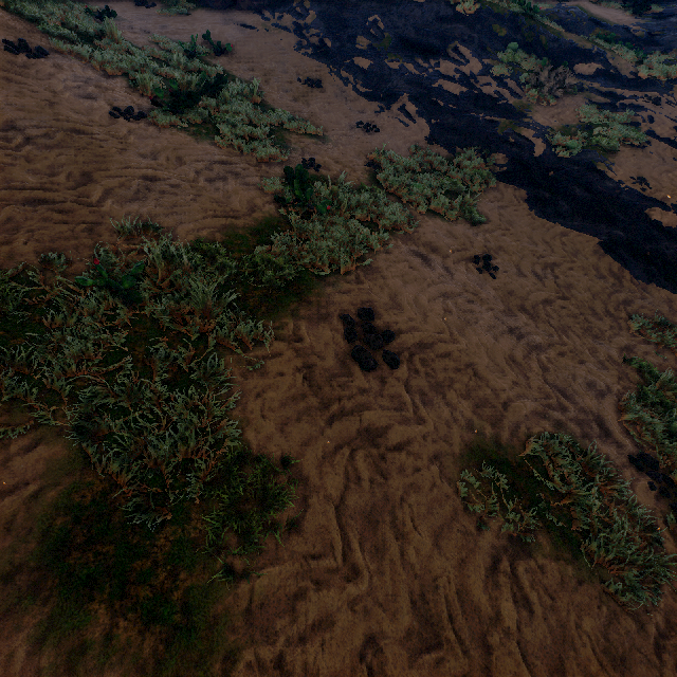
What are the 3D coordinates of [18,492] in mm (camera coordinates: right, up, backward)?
(-1812, -872, -1917)

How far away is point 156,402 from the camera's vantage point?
8.08 feet

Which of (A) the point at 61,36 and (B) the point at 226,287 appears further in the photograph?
(A) the point at 61,36

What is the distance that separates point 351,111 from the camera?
9.58m

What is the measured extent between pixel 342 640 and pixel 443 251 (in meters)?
5.28

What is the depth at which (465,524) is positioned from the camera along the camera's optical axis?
259 centimetres

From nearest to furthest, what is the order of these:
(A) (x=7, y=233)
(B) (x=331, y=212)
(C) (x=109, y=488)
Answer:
(C) (x=109, y=488), (A) (x=7, y=233), (B) (x=331, y=212)

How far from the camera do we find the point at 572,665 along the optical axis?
2.16 metres

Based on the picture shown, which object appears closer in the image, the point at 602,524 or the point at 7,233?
the point at 602,524

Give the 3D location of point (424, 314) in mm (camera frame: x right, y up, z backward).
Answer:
(1105, 305, -4340)

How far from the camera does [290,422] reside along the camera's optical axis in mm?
2738

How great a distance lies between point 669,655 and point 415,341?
3022mm

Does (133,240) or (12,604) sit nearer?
(12,604)

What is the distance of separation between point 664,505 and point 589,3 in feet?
63.6

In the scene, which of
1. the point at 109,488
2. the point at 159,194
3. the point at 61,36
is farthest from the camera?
the point at 61,36

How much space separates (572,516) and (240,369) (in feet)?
10.3

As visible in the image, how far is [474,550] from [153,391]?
2616 millimetres

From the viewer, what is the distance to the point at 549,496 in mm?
2988

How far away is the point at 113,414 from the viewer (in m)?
2.34

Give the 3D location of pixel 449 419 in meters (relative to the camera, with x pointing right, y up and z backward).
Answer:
(1.06, -0.77, -3.24)

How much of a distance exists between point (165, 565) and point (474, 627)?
1936 millimetres

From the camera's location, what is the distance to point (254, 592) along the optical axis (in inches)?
75.4

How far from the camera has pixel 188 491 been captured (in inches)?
85.2
